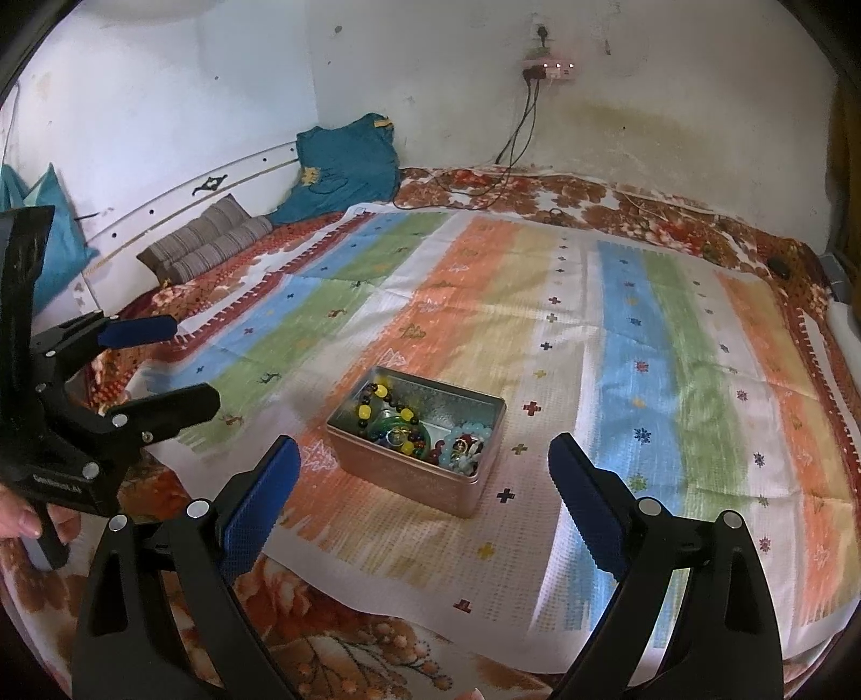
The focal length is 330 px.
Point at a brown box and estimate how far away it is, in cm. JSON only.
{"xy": [444, 407], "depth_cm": 32.9}
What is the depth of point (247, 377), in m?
0.416
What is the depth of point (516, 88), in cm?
79.0
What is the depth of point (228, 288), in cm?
64.3
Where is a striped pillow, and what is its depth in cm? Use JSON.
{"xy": [249, 232], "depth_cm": 82.9}
